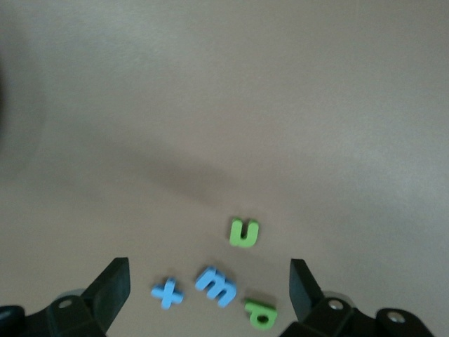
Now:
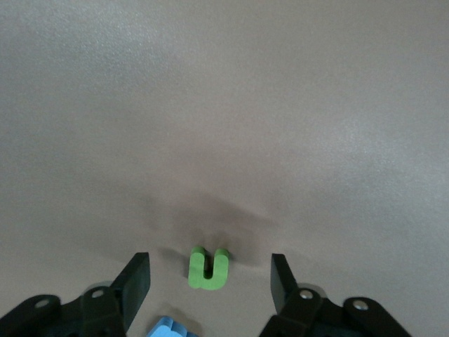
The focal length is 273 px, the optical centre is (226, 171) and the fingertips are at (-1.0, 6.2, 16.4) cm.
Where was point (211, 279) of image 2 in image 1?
[245, 240]
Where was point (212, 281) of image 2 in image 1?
[245, 241]
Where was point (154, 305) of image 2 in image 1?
[203, 257]
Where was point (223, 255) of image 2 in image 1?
[255, 224]
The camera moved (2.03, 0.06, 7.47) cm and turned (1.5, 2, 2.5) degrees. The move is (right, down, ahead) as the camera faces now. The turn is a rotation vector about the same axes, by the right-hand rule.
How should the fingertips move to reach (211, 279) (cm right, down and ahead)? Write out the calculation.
Match in image 1: (245, 240)
Lens distortion: small
With the camera's turn undone = (245, 240) rotated by (-1.5, -2, -2.5) degrees = (239, 247)
Disparity in y = 247 − 279 = -32 px
Pixels from centre = 247 − 171 = 76 px
Depth = (focal length × move down − pixels from centre × move ahead) / disparity = (273 × 0.06 − 76 × 7.47) / (-32) = (16.38 − 567.72) / (-32) = -551.34 / (-32) = 17.2 cm
Right of the camera = (x − centre x) × depth / focal length = (211 − 226) × 17.2 / 273 = -0.9 cm
Down from the camera = (y − centre y) × depth / focal length = (279 − 171) × 17.2 / 273 = 6.8 cm
From the fingertips = (right, down, depth) − fingertips = (-0.9, 6.8, 17.2) − (-1.0, 6.2, 16.4) = (0.1, 0.6, 0.8) cm
Between the fingers? maybe
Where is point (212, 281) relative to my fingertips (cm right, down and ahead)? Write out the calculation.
Match in image 1: (245, 241)
Lens distortion: small
With the camera's turn undone = (245, 241) rotated by (-1.5, -2, -2.5) degrees = (239, 248)
Disparity in y = 248 − 281 = -33 px
Pixels from centre = 248 − 171 = 77 px
Depth = (focal length × move down − pixels from centre × move ahead) / disparity = (273 × 0.06 − 77 × 7.47) / (-33) = (16.38 − 575.19) / (-33) = -558.81 / (-33) = 16.9 cm
Right of the camera = (x − centre x) × depth / focal length = (212 − 226) × 16.9 / 273 = -0.9 cm
Down from the camera = (y − centre y) × depth / focal length = (281 − 171) × 16.9 / 273 = 6.8 cm
From the fingertips = (right, down, depth) − fingertips = (-0.9, 6.8, 16.9) − (-1.0, 6.2, 16.4) = (0.1, 0.6, 0.5) cm
Between the fingers? yes
